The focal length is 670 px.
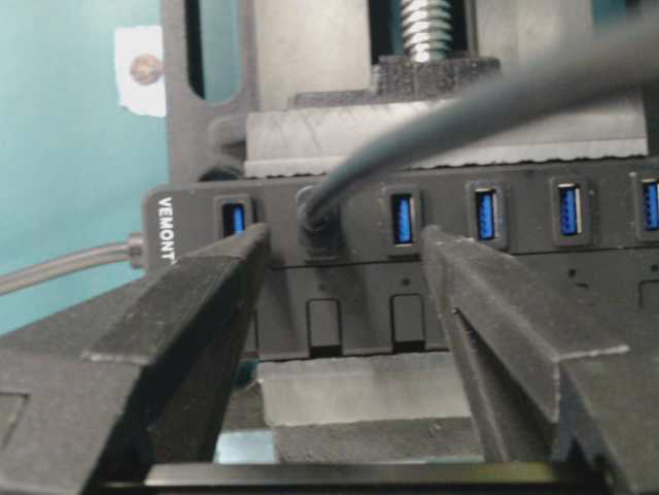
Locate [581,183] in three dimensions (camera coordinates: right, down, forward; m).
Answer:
(0.063, -0.018, 0.165)

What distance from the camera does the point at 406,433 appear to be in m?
0.173

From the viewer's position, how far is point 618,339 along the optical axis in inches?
3.47

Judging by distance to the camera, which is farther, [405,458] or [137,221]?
[137,221]

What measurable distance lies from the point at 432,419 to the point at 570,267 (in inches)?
2.01

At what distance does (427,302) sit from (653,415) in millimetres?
93

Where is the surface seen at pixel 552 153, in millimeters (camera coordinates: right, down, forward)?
(57, -26, 167)

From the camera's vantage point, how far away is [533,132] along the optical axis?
167mm

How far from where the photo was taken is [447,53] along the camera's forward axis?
0.595 ft

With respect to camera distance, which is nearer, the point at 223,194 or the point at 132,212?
the point at 223,194

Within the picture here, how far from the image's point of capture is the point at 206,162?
212 mm

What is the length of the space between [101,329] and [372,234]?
0.284ft

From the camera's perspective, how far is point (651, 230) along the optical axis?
0.541 ft

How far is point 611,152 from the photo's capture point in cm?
16.7

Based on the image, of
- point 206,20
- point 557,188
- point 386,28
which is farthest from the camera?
point 206,20

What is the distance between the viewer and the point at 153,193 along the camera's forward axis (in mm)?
167

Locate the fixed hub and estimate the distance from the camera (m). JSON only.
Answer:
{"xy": [412, 279], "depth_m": 0.166}

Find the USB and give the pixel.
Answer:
[317, 217]

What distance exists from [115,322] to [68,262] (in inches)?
3.56
